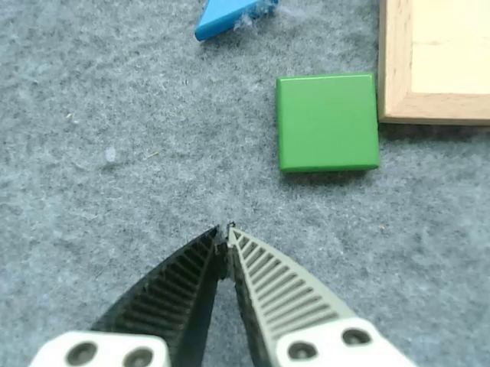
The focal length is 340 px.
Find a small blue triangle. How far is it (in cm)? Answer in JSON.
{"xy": [222, 14], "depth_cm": 13.0}
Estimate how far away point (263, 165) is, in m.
0.135
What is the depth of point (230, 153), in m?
0.136
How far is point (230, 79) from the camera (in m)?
0.138
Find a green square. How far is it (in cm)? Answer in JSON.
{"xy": [327, 118], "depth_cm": 12.4}
